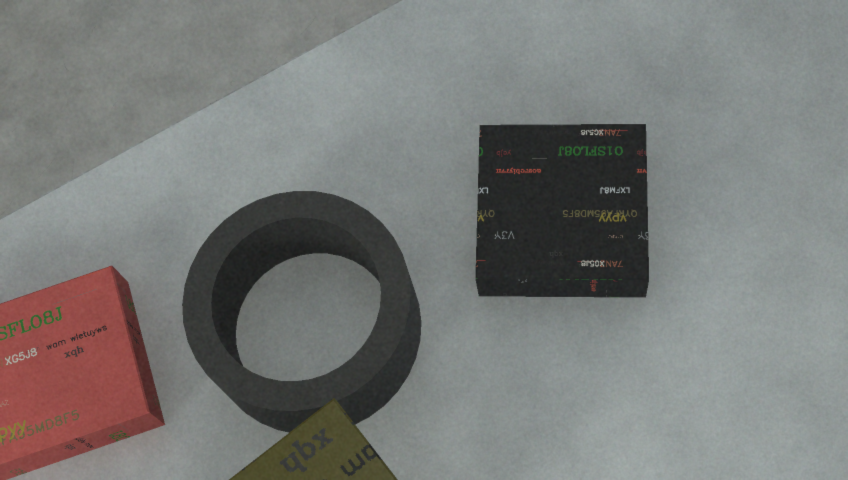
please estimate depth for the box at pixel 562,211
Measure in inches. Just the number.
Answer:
24
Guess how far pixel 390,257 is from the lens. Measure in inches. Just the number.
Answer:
23
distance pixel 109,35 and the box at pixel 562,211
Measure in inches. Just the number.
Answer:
51
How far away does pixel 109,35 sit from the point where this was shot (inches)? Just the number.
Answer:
71
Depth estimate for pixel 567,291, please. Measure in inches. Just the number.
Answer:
24
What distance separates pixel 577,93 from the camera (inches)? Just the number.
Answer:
26
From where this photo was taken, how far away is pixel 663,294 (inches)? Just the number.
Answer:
25
